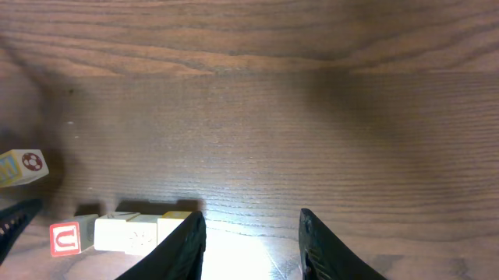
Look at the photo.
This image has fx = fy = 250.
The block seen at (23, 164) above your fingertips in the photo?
Yes.
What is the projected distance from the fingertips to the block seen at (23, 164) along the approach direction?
15.0 cm.
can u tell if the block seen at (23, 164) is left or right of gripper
Left.
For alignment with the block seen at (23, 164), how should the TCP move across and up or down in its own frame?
23.1 cm left, 6.0 cm down.
